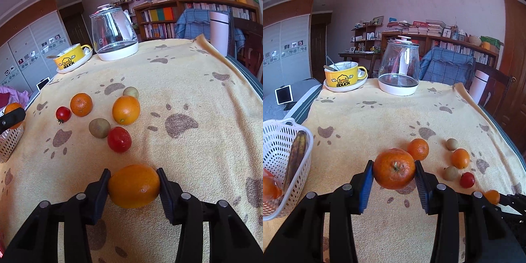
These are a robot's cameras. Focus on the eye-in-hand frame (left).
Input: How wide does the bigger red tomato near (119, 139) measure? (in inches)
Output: 1.2 in
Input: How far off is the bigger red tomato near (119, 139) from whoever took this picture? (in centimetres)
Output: Estimated at 14.0 cm.
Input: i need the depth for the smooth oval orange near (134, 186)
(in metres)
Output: About 0.091 m from the camera.
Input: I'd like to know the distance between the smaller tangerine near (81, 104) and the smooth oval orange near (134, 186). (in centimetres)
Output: Roughly 16.3 cm.
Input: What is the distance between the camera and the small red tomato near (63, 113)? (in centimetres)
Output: It's about 20.7 cm away.
